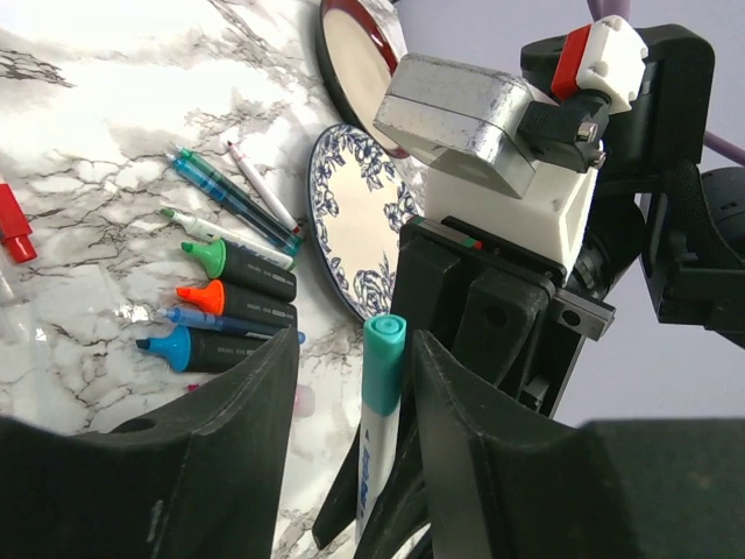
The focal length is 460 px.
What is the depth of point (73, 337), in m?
0.22
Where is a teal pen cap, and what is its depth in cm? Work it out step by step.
Pixel: (383, 348)
Edges: (362, 364), (402, 366)
Size in pixels = √((402 − 362)² + (366 − 364)²) = 40 px
Physical size ≈ 1.2 cm
Distance = focal length × physical size ÷ size in pixels = 460 × 1.2 ÷ 40 = 13.8 cm
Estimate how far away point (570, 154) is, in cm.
11.7
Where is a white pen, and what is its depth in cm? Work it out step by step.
Pixel: (371, 466)
Edges: (360, 428), (397, 430)
Size in pixels = √((397 − 360)² + (430 − 428)²) = 37 px
Physical size ≈ 1.2 cm
Distance = focal length × physical size ÷ size in pixels = 460 × 1.2 ÷ 37 = 14.9 cm
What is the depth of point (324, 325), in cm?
38.5
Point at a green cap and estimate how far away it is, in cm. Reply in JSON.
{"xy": [205, 255], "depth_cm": 28.1}
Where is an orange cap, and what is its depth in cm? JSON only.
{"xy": [197, 296], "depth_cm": 26.9}
